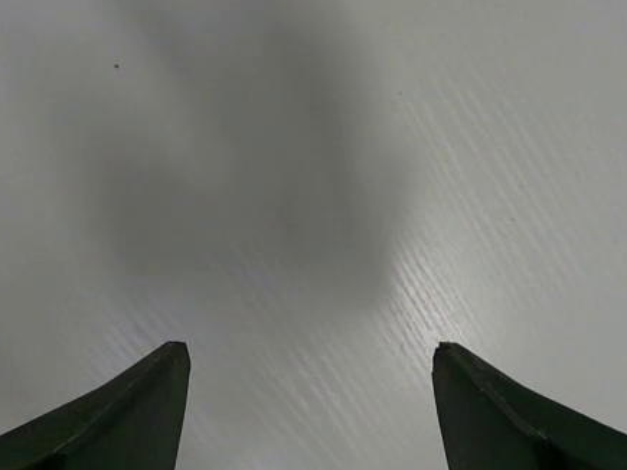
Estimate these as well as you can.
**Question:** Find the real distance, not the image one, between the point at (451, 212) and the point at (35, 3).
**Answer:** About 16.8 cm.

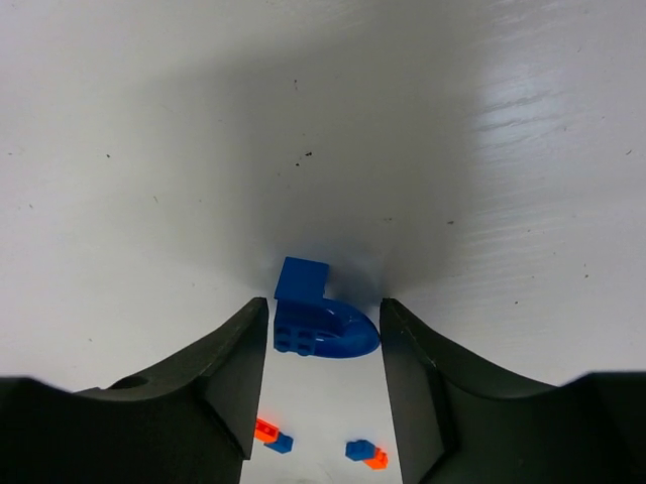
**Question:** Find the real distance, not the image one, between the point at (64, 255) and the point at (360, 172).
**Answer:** About 12.9 cm.

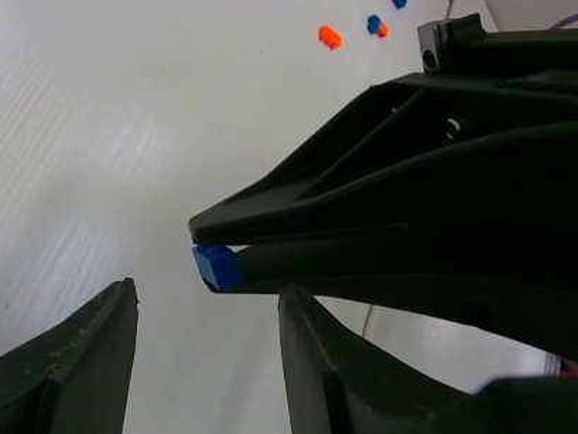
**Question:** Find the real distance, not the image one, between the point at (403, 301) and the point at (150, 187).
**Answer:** About 23.2 cm.

